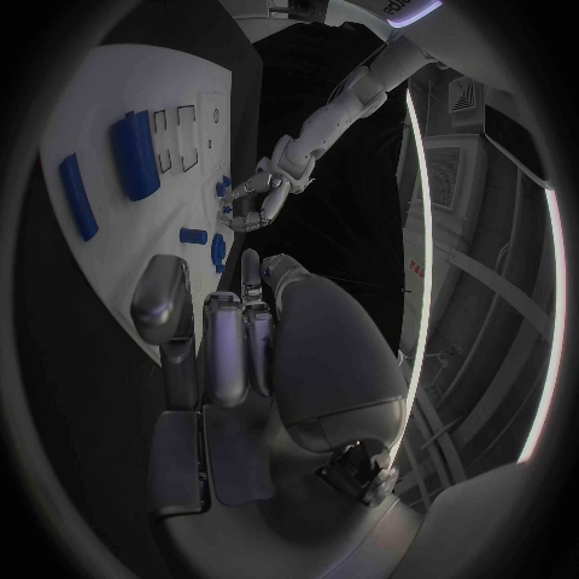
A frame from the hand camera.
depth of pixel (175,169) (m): 0.143
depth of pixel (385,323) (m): 0.932
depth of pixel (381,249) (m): 0.924
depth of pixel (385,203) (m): 0.940
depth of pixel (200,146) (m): 0.190
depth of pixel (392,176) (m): 0.961
